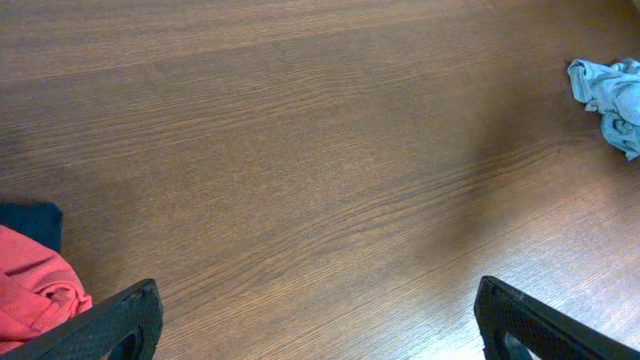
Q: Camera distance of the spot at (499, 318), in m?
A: 0.083
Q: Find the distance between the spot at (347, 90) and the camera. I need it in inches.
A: 16.7
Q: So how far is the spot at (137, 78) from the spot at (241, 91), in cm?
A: 11.1
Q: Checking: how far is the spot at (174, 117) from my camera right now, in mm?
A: 350
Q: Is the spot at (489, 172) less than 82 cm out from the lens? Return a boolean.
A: True
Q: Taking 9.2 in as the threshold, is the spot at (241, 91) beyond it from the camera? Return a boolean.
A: True
